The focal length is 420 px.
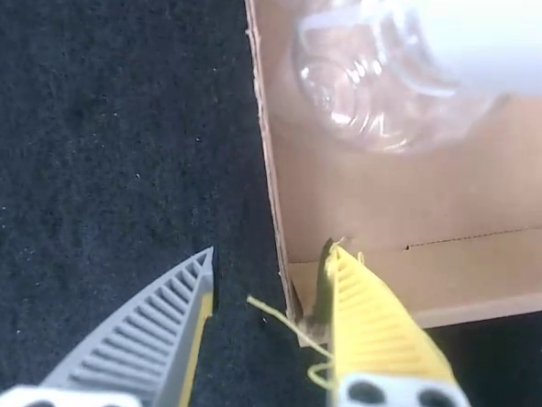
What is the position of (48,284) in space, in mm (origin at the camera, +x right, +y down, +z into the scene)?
(-85, 31, 158)

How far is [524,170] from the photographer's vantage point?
6.44 inches

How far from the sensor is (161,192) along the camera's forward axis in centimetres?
15.7

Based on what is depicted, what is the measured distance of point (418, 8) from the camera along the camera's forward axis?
15.1 cm

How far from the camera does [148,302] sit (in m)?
0.10

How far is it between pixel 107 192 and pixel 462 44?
0.14m

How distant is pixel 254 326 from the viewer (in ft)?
0.54

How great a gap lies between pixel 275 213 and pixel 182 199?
1.41 inches

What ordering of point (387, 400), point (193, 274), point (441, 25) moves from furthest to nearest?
point (441, 25), point (193, 274), point (387, 400)

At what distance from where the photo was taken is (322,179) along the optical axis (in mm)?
160

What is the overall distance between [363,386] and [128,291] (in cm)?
10.8

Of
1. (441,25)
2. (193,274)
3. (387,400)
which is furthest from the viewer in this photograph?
(441,25)

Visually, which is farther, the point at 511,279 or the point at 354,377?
the point at 511,279

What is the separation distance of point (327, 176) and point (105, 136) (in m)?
0.09

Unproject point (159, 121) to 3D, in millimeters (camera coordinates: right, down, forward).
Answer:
(-42, -31, 154)

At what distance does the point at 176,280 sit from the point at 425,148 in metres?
0.11

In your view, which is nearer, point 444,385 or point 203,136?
point 444,385

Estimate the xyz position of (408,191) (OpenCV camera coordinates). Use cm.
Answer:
(5.3, -0.5, 16.2)

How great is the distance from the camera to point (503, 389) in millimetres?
173

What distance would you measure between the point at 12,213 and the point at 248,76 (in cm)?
10.2

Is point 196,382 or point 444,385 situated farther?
point 196,382

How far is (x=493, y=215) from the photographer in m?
0.17

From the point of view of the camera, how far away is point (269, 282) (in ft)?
0.53
